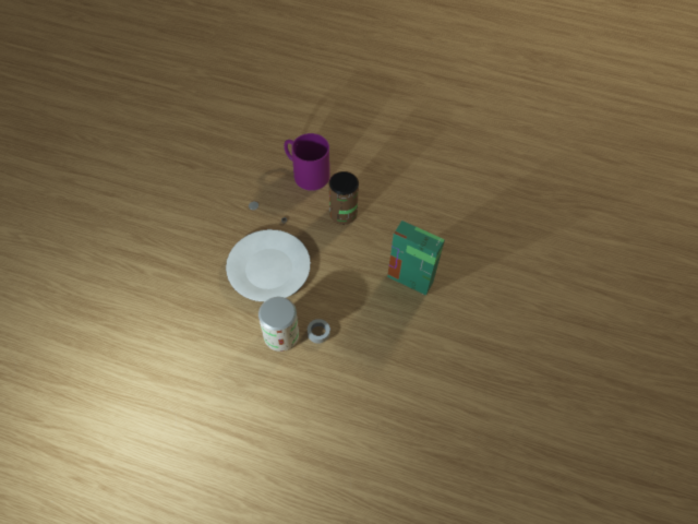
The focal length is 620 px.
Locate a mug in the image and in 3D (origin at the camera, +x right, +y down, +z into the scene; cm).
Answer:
[310, 151], at (-9.4, -26.9, 151.5)

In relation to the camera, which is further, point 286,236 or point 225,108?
point 225,108

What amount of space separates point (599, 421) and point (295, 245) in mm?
732

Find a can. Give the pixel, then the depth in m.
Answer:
(344, 198), 1.368 m

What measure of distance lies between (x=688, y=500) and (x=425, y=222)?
0.765 m

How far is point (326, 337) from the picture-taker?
1.298 metres

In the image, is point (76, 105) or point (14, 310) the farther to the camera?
point (76, 105)

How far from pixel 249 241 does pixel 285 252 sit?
0.085 metres

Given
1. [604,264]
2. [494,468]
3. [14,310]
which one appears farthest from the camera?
[604,264]

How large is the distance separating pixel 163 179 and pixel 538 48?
3.638 ft

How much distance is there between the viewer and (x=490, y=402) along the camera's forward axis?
4.086ft

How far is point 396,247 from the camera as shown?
1274 mm

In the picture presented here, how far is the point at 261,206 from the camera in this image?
4.865 ft

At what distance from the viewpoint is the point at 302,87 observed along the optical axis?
168.9cm

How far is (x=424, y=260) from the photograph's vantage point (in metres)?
1.259

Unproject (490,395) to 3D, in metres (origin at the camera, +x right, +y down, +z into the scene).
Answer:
(0.283, 0.268, 1.252)

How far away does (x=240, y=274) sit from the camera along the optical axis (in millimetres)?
1376

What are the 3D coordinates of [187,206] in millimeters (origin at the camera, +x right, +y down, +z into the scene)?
(-384, -131, 1479)

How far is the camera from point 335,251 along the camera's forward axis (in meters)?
1.422
